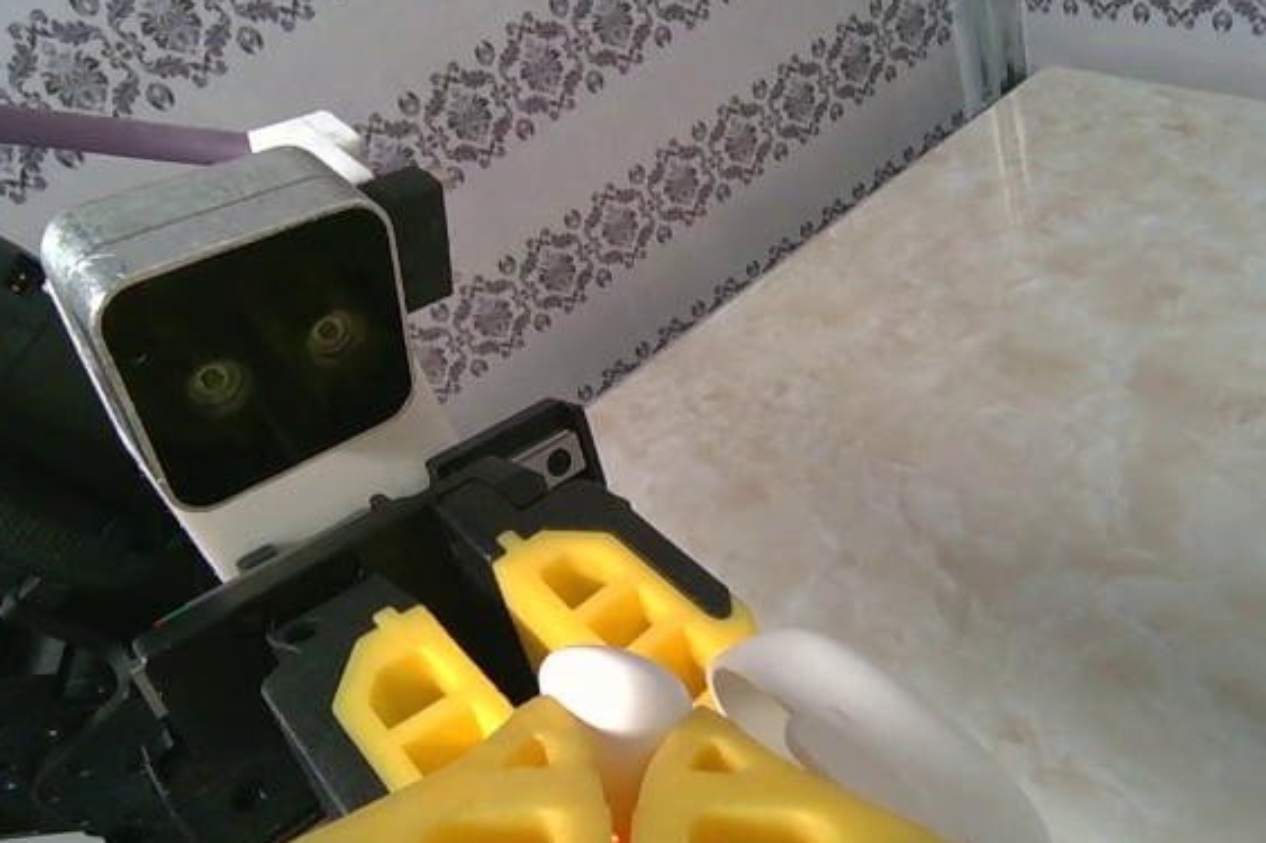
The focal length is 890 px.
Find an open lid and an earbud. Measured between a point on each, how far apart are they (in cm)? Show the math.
Open lid: at (891, 751), depth ≈ 9.6 cm
Earbud: at (610, 691), depth ≈ 8.7 cm
Gap in the image plane ≈ 3.2 cm
Depth gap = 9.6 − 8.7 = 0.9 cm
Straight-line distance = √(gap in the image plane² + depth gap²) = √(3.2² + 0.9²) = 3.3 cm
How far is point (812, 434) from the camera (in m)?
0.548
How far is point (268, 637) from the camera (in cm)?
14.1
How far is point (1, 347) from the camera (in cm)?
19.3
